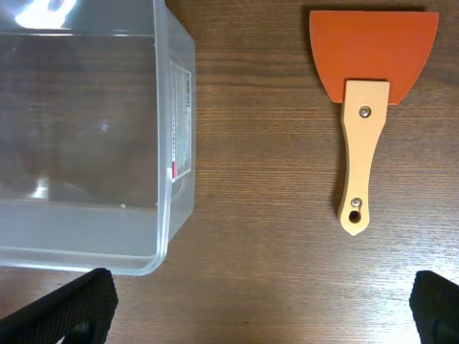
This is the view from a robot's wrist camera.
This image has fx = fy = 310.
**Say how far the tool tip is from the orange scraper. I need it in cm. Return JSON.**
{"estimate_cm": 22}

